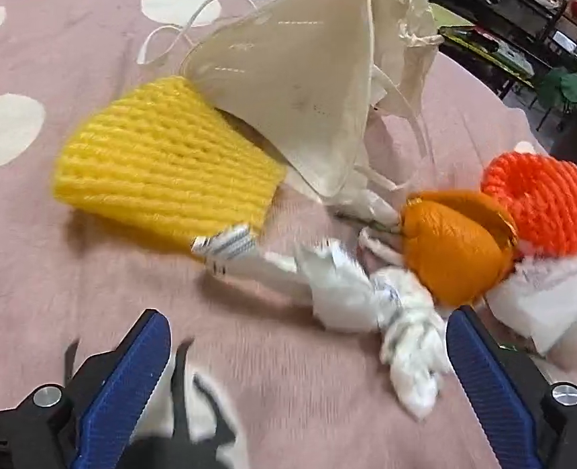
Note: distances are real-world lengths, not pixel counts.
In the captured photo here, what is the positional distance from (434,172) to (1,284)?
0.851 feet

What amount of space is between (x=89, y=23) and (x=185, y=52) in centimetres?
9.0

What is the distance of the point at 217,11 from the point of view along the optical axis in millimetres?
306

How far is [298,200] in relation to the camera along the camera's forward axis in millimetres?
213

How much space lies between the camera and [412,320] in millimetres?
177

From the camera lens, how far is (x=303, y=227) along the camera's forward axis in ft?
0.673

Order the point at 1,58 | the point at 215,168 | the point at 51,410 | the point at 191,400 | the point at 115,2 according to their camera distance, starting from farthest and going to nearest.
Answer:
1. the point at 115,2
2. the point at 1,58
3. the point at 215,168
4. the point at 191,400
5. the point at 51,410

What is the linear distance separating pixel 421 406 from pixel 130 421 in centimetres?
12.8

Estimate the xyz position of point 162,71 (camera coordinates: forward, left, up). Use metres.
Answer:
(0.240, 0.082, 0.102)

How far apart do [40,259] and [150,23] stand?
20.9 cm

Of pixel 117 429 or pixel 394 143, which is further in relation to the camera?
pixel 394 143

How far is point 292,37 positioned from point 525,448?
17.5 cm

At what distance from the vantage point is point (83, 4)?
279 millimetres

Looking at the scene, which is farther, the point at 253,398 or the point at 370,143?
the point at 370,143

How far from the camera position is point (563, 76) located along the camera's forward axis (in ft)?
5.594

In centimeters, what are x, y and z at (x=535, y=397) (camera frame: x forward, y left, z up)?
(7.1, -5.1, -3.6)

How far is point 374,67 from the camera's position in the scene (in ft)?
0.540

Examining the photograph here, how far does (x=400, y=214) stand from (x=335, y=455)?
0.135m

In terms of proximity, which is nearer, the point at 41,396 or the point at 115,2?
the point at 41,396

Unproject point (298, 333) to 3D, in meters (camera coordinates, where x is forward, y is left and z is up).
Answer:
(0.166, -0.004, -0.040)

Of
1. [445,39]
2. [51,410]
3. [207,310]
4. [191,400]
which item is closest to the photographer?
[51,410]

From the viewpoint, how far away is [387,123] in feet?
0.893

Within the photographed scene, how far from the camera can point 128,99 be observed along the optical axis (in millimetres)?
169
